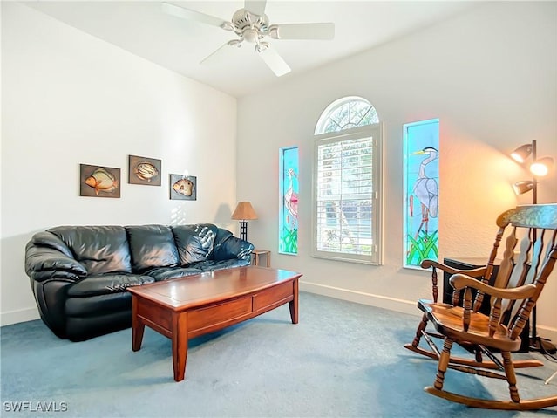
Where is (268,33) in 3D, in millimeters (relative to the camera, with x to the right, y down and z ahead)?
(-90, -1511, 2401)

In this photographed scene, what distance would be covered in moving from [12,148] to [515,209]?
4497 millimetres

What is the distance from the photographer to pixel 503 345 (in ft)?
4.91

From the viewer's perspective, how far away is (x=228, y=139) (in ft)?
16.4

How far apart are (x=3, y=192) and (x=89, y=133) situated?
3.41 ft

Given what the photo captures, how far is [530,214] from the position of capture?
188 cm

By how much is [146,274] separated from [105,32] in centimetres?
285

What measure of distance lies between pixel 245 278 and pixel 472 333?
1732 millimetres

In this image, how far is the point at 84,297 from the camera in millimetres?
2356

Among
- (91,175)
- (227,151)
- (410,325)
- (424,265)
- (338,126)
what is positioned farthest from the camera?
(227,151)

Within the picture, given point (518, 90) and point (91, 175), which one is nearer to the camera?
point (518, 90)

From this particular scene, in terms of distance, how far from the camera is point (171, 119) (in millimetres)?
4167

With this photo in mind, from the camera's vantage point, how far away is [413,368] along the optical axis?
1.97 meters

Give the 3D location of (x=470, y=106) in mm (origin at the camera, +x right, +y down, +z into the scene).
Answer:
(1961, -1051, 2840)

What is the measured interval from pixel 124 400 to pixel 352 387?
1.37 m

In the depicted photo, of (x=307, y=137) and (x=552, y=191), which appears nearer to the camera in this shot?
(x=552, y=191)

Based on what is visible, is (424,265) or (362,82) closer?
(424,265)

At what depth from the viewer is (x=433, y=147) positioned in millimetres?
3128

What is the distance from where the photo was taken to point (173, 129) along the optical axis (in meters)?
4.19

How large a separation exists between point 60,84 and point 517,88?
4700mm

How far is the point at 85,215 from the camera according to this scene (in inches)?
130

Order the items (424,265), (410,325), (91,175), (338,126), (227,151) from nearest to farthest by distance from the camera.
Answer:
(424,265) < (410,325) < (91,175) < (338,126) < (227,151)

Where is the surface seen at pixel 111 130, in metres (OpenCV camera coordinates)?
(-2.11, -0.99, 3.51)
